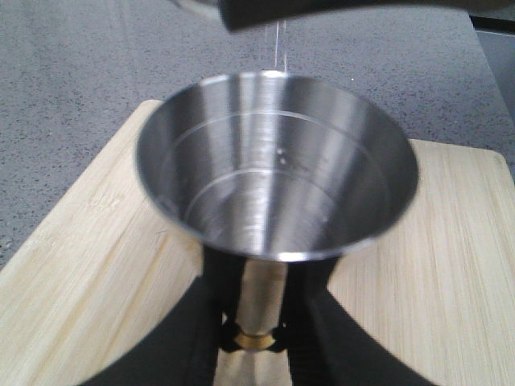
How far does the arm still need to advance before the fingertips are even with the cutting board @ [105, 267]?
Roughly 3.1 in

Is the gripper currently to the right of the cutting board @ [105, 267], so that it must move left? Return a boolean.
True

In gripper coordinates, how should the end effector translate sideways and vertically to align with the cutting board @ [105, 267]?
Left by 3.0 in and down by 1.7 in

